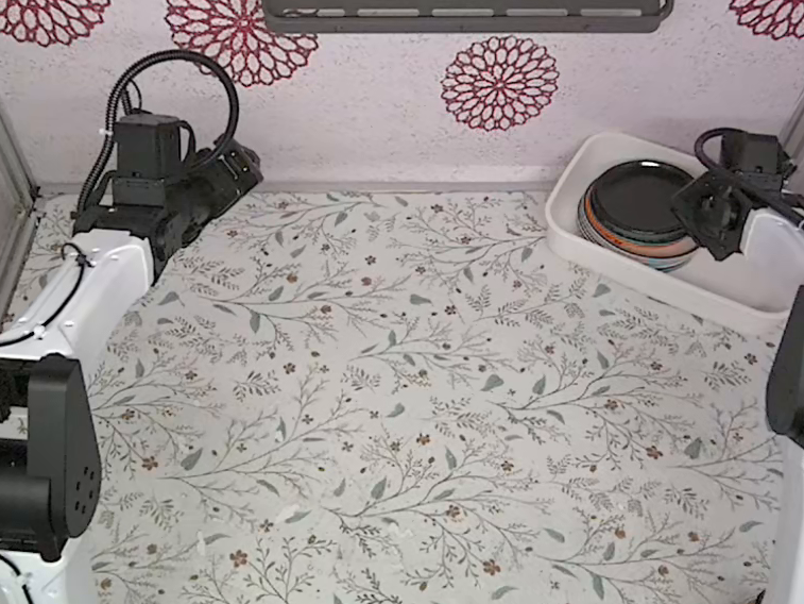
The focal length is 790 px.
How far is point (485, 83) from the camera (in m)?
1.16
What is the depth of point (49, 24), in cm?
106.5
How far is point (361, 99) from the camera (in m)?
1.18
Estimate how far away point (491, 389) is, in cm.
102.0
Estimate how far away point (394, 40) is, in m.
1.10
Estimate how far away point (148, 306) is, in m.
1.10
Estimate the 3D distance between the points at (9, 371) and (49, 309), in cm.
5.7
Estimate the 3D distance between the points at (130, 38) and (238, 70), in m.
0.15
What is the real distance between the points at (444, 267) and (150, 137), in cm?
53.7
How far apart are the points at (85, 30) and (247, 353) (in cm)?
49.2
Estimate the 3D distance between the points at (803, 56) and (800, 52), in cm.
1.0
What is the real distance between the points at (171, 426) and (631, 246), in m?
0.66
